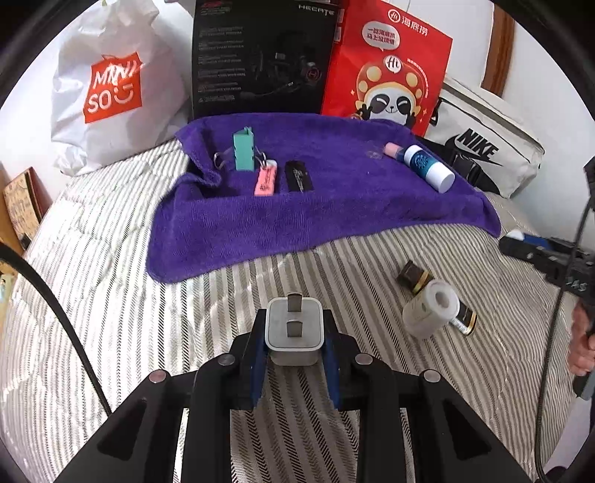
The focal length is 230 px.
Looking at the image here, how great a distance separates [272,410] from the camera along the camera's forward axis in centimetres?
9.8

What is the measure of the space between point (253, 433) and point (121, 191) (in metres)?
0.26

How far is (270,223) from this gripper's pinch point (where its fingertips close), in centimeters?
6.2

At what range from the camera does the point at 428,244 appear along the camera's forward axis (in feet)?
0.63

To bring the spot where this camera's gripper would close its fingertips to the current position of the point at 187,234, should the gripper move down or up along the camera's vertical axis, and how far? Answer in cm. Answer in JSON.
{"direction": "up", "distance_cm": 5.0}

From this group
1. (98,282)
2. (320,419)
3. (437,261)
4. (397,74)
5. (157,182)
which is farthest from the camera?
(397,74)

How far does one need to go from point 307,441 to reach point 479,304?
0.586ft

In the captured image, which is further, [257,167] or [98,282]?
[257,167]

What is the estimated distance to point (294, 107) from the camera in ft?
1.02

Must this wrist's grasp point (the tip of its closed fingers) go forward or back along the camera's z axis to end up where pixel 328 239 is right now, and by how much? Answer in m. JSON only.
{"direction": "forward", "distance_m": 0.041}

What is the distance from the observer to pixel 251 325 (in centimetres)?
12.8

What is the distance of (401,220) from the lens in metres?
0.19

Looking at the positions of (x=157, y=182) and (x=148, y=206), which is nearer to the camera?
(x=148, y=206)

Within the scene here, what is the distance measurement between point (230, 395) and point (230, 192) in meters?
0.17

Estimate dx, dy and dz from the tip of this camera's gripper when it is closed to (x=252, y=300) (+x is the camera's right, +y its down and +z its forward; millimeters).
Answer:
(-25, -8, 8)

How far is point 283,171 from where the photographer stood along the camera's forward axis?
9.04 inches

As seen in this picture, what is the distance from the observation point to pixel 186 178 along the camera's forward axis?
146 millimetres

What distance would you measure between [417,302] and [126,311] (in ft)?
0.62

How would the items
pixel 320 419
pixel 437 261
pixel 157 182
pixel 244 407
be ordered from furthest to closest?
pixel 157 182 > pixel 437 261 > pixel 320 419 > pixel 244 407

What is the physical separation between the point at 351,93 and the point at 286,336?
366 millimetres

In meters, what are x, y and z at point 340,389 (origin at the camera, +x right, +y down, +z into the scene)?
(0.016, 0.044, 0.067)

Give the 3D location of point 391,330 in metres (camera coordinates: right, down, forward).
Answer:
(0.063, 0.047, 0.133)

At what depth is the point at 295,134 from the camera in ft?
0.94

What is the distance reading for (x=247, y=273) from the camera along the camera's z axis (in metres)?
0.15

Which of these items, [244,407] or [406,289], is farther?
[406,289]

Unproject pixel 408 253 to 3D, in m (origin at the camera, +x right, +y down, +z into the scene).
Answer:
(0.098, -0.004, 0.179)
